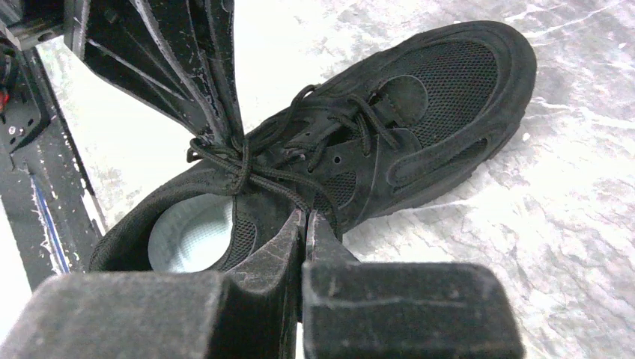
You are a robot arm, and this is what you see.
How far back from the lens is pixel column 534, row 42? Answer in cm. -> 21.3 cm
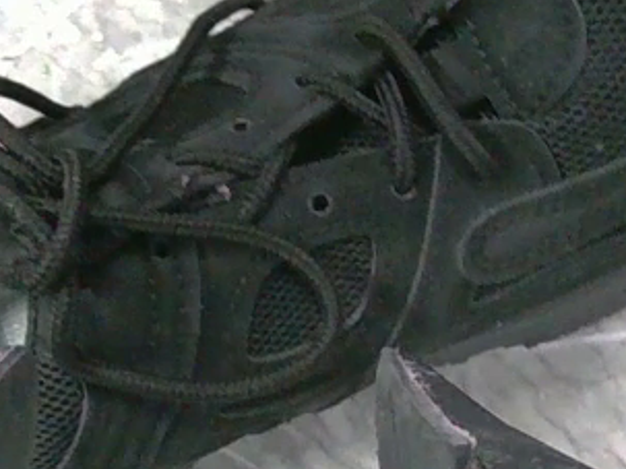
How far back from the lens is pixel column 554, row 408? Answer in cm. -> 22.7 cm
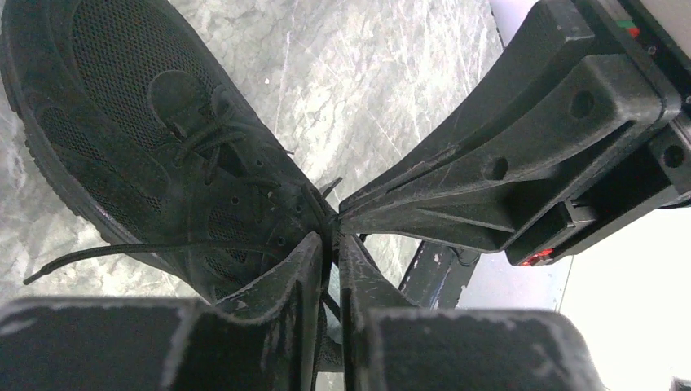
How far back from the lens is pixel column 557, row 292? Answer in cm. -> 80.1 cm
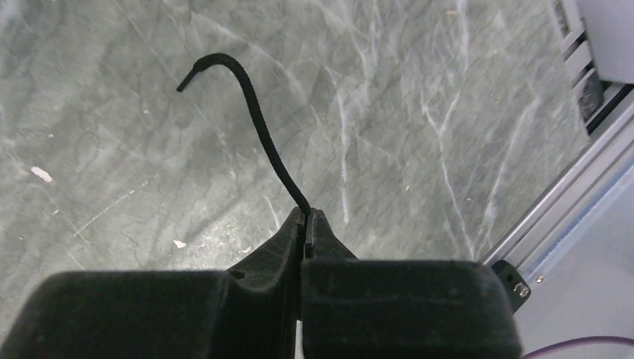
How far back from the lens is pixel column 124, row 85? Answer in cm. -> 13.8 cm
